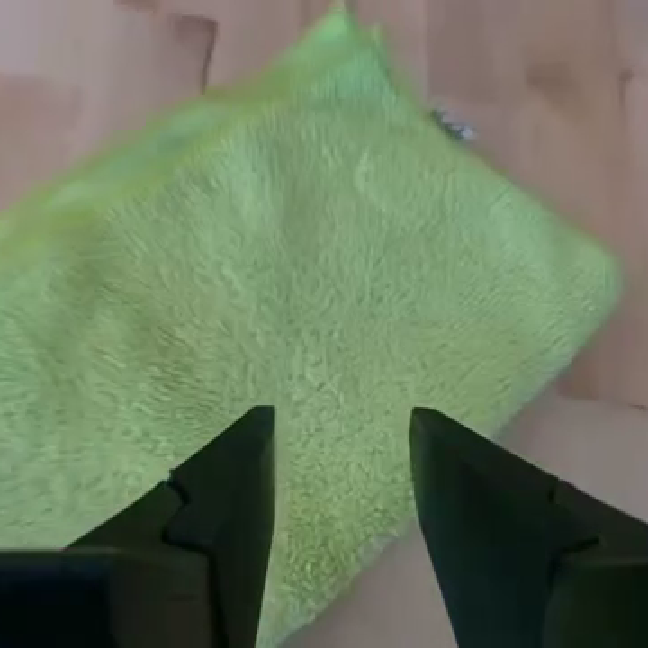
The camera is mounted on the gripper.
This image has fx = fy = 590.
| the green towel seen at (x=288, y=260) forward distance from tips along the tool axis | 10 centimeters |
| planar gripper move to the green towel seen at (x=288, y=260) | left by 1 centimeter, up by 1 centimeter |
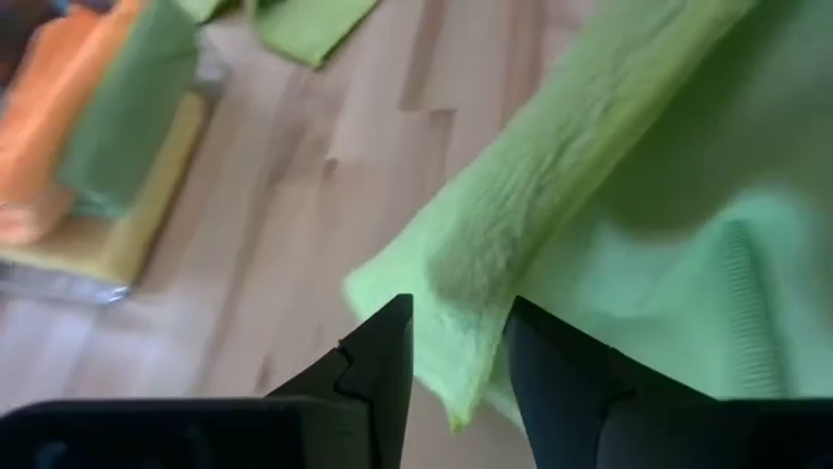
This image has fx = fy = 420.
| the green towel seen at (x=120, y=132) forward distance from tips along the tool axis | 19 centimeters |
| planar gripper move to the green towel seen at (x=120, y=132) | left by 21 centimeters, up by 3 centimeters |
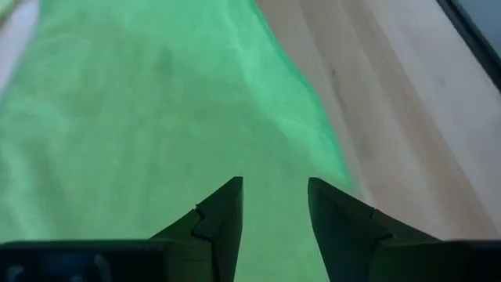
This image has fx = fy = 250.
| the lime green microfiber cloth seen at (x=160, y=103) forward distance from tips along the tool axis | 13 centimeters |
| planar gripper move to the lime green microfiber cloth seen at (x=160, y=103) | left by 9 centimeters, up by 1 centimeter |
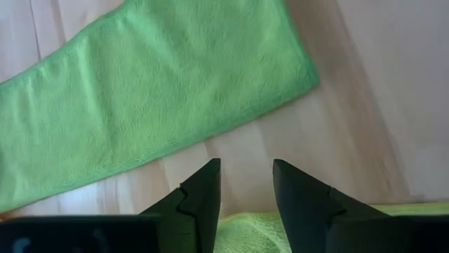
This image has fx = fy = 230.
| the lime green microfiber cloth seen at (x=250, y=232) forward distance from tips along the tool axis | 2 centimeters |
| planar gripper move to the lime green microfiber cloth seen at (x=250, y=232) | right by 1 centimeter, down by 6 centimeters |
